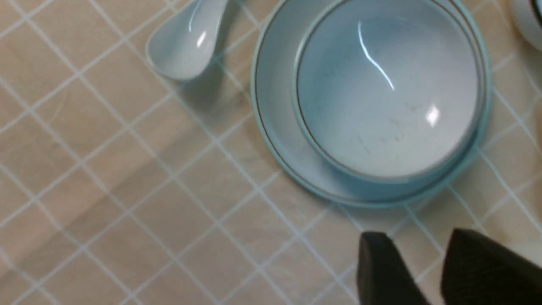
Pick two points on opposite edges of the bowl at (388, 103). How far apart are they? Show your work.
Real size ≈ 14.0 cm
Edges: (293, 91), (480, 91)
Apparent size = 480 - 293 = 187 px
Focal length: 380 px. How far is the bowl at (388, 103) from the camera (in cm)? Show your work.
Distance from the camera = focal length × real size / apparent size = 380 × 14.0 / 187 = 28.4 cm
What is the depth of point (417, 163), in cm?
28.5
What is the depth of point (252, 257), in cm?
28.4
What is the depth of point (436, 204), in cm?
30.7
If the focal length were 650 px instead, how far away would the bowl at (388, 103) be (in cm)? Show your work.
Distance from the camera = focal length × real size / apparent size = 650 × 14.0 / 187 = 48.7 cm
